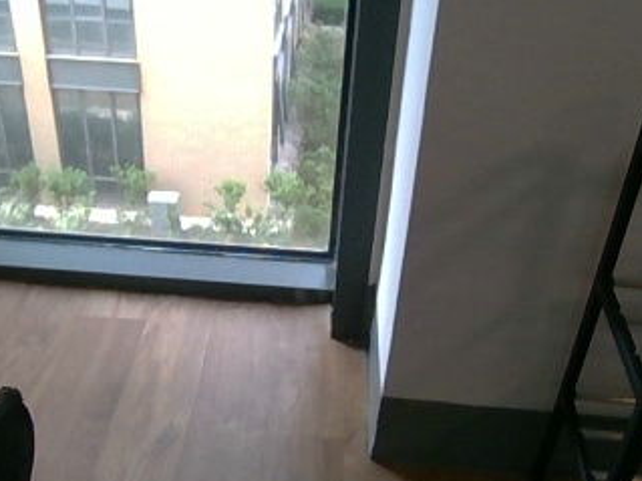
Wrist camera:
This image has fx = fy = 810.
Of the surface at x=67, y=387 and the surface at x=214, y=264, which sits deeper in the scene? the surface at x=214, y=264
the surface at x=33, y=383 vs the surface at x=425, y=312, which is further away the surface at x=33, y=383
Please report the distance between the lens and the surface at x=119, y=117. 114.6 centimetres
